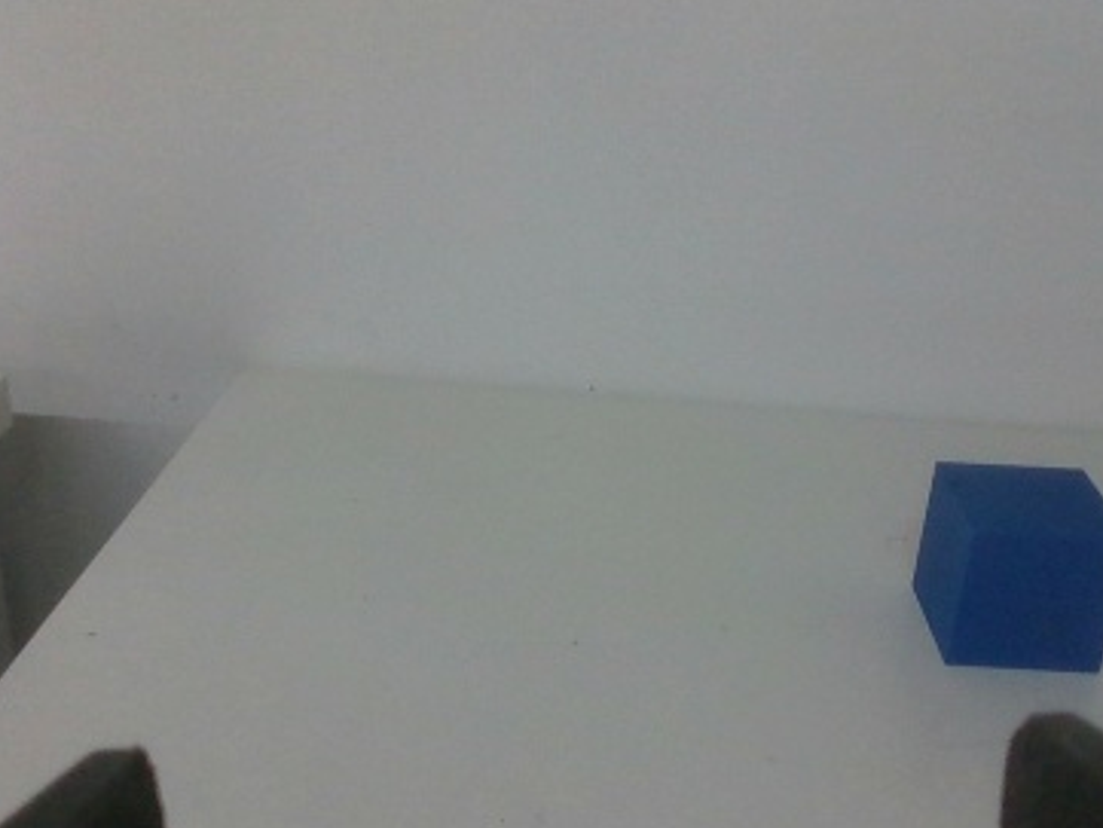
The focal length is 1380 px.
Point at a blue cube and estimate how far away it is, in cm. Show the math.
Location: (1025, 539)
Edge pixels: (1017, 668), (1028, 469)
Size in the image = √((1028 − 1017)² + (668 − 469)²) = 199 px
True size ≈ 6.9 cm
Distance = focal length × true size ÷ size in the image = 1380 × 6.9 ÷ 199 = 47.8 cm
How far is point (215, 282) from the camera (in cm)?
65.3
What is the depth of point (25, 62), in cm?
60.9
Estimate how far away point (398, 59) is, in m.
0.594
